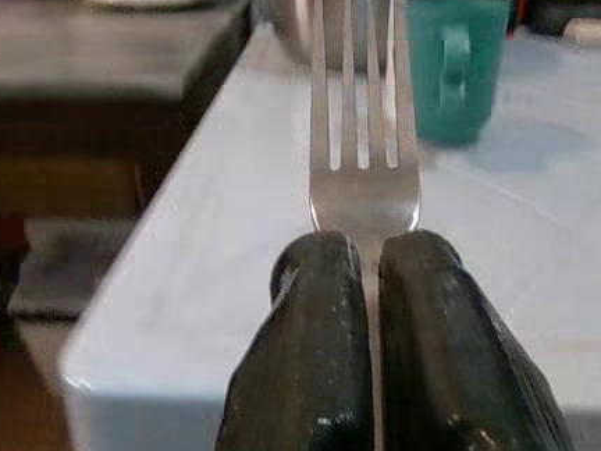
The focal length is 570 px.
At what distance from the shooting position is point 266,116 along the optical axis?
0.483m

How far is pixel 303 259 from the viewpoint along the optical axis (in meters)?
0.087

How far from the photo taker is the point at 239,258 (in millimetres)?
278

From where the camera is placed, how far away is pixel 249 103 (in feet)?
1.692

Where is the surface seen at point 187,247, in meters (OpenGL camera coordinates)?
(-0.057, -0.011, -0.286)

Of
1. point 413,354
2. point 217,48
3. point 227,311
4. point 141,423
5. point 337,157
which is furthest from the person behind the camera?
point 217,48

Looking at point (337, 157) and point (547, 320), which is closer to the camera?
point (337, 157)

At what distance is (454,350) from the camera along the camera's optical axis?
0.210 feet

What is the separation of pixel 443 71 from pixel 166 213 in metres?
0.189

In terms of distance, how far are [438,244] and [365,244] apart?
0.028 m

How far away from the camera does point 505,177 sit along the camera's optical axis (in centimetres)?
37.2

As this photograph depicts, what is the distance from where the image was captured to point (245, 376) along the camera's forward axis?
6.6 cm

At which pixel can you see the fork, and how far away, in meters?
(366,196), 0.123 meters

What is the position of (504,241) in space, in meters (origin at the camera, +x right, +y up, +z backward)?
(0.108, -0.008, -0.298)

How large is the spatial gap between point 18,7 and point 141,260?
0.875 meters

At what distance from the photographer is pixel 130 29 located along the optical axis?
79.0 cm

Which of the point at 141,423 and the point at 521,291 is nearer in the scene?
the point at 141,423

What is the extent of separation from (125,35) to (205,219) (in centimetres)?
54.5
